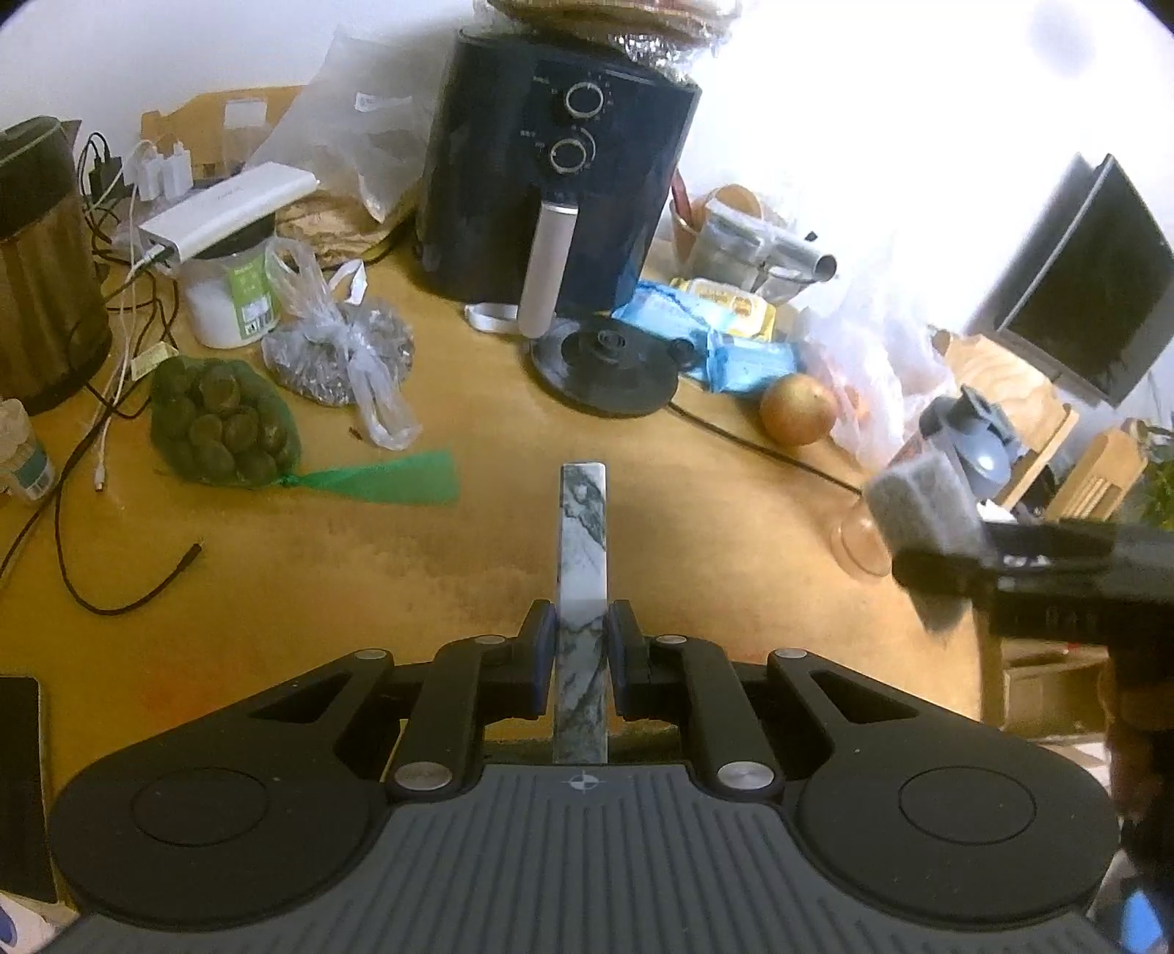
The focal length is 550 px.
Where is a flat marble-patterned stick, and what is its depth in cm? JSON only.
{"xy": [583, 558], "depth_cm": 13.3}
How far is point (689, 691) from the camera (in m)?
0.08
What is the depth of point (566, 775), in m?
0.06
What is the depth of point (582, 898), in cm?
4.4
